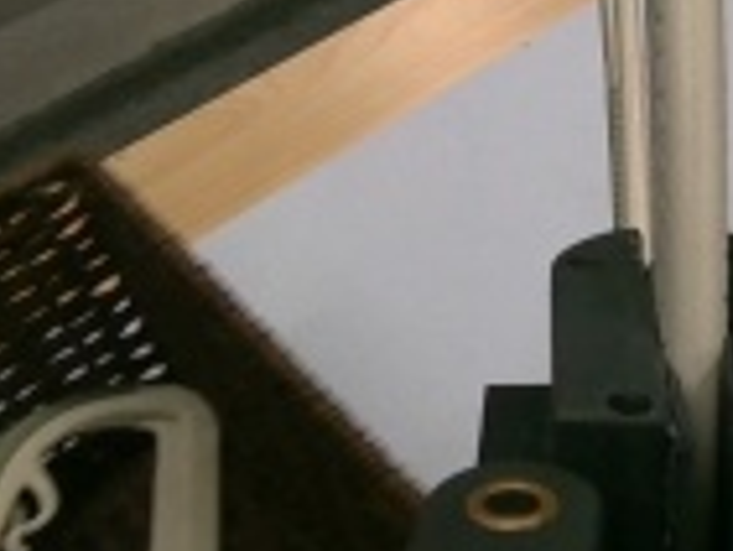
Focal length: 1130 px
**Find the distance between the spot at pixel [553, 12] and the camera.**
The distance between the lens and the spot at pixel [553, 12] is 58.0 cm.

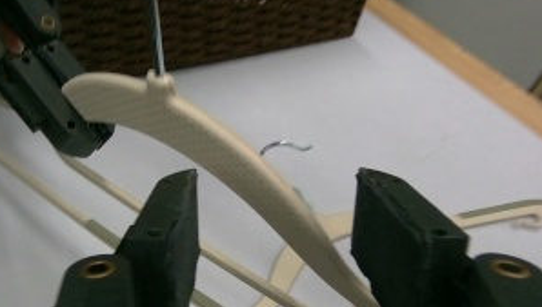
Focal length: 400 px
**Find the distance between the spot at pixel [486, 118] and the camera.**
The distance between the lens and the spot at pixel [486, 118] is 40.7 cm.

